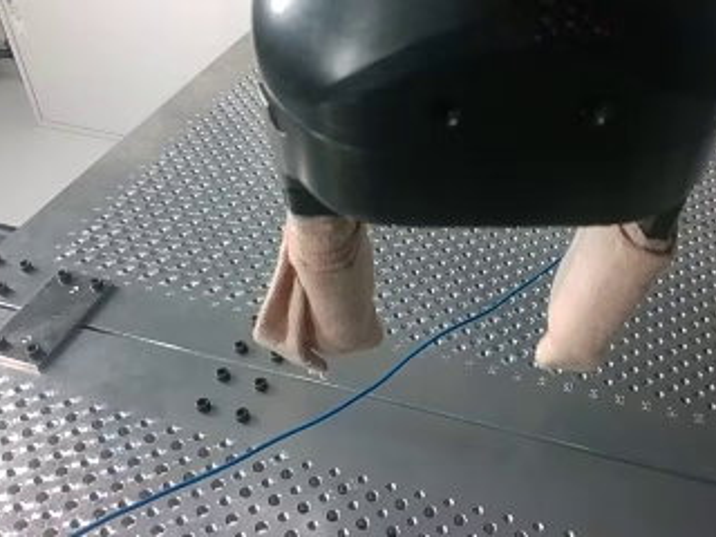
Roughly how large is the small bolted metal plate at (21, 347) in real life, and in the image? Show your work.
Actual size ≈ 9.8 cm
Edges: (6, 364), (93, 277)
Apparent size = sqrt((93 - 6)^2 + (364 - 277)^2) = 123 px
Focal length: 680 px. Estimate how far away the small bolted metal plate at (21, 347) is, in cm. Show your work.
Depth = focal length * actual size / apparent size = 680 * 9.8 / 123 = 54.2 cm
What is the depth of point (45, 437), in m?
0.467
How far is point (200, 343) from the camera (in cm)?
53.9
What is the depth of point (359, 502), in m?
0.448
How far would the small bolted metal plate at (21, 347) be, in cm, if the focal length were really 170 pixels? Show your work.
Depth = focal length * actual size / apparent size = 170 * 9.8 / 123 = 13.5 cm
